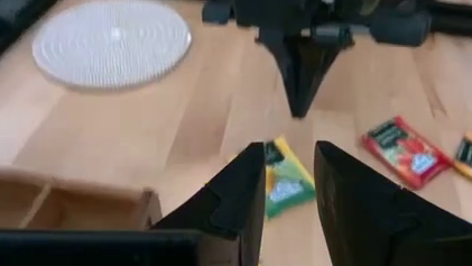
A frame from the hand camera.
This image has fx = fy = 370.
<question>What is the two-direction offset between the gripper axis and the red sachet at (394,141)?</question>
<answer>14.3 cm right and 11.8 cm down</answer>
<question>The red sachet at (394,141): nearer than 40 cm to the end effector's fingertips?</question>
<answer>yes</answer>
